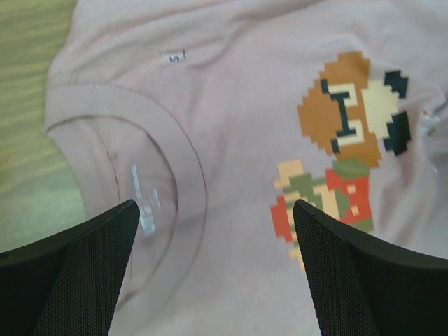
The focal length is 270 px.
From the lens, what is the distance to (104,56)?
0.20 meters

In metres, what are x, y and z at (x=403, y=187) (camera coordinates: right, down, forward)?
(0.174, 0.016, 0.266)

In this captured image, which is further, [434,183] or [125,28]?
[434,183]

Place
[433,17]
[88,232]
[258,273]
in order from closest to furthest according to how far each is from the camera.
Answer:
1. [88,232]
2. [258,273]
3. [433,17]

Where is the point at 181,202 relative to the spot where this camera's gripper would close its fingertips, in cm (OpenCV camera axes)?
(-2.9, 0.5, 6.8)

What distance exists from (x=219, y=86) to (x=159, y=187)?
9.5 centimetres

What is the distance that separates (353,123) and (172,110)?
16.7 cm

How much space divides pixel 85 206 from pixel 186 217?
0.07 metres

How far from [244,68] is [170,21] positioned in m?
0.07

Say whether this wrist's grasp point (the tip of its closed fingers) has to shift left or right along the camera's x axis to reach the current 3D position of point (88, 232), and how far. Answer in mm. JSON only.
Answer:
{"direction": "left", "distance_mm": 43}

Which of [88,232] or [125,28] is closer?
[88,232]

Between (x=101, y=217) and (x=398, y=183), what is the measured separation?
0.27 metres

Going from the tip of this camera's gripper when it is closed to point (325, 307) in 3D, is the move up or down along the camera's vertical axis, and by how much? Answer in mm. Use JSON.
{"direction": "down", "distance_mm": 33}

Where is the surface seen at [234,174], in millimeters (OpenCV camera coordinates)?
(7, 2, 228)

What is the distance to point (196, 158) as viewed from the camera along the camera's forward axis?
22.0 centimetres

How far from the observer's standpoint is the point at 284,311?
0.24 meters

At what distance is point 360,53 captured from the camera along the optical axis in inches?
10.12

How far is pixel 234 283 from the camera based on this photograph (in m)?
0.23

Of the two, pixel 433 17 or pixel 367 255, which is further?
pixel 433 17

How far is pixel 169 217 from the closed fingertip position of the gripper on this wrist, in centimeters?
7.8

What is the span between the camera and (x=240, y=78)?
228 mm

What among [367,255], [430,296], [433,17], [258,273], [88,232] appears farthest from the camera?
[433,17]

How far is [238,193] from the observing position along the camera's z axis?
0.23 metres

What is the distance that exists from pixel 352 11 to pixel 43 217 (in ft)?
1.04

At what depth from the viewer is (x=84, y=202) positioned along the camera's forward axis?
0.20 metres

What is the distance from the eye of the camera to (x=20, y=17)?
0.19m

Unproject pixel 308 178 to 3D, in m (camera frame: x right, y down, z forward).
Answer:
(0.073, 0.007, 0.243)
